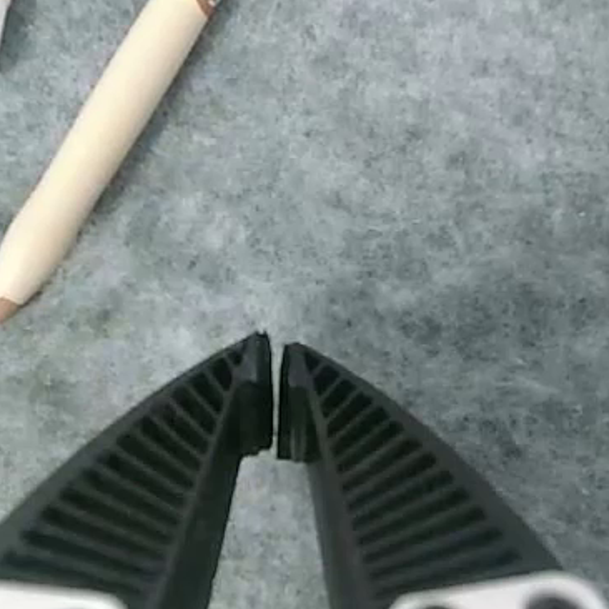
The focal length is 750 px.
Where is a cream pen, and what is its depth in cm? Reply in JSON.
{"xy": [142, 72], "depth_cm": 14.6}
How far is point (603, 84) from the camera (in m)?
0.143
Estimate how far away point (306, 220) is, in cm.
14.8
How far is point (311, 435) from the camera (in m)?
0.113
